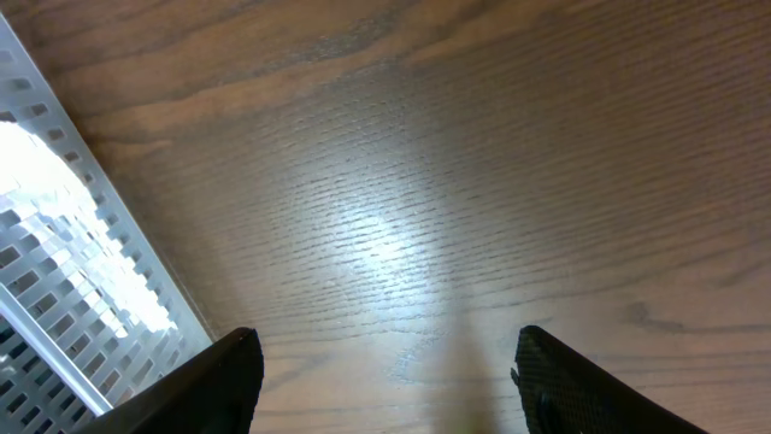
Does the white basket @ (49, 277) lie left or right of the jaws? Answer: left
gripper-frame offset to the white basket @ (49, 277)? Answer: 17.4 cm left / 4.3 cm down / 9.7 cm forward
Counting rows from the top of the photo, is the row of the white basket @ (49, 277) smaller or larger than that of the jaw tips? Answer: smaller
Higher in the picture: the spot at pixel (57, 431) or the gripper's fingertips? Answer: the gripper's fingertips
